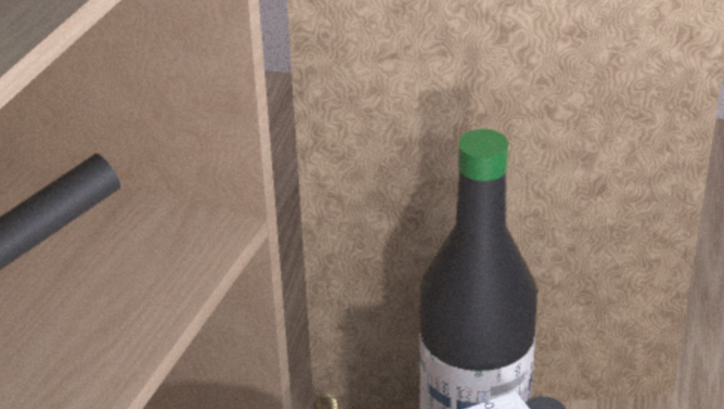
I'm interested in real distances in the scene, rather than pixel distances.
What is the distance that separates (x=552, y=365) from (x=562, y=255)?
10.8 centimetres

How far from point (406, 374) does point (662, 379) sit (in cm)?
19.9

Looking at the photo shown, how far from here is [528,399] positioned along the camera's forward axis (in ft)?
2.98

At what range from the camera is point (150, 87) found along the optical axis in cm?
81.3

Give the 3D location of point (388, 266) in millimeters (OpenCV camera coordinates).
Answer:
(19, 44, 951)

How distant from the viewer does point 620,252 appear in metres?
0.96

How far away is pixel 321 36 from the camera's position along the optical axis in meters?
0.83

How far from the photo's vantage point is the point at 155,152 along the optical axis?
0.84m

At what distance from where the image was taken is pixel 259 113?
0.80m

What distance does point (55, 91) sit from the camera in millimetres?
846

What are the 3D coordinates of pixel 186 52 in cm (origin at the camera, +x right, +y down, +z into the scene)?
(-10.2, -8.8, 78.7)

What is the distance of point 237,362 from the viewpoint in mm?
932
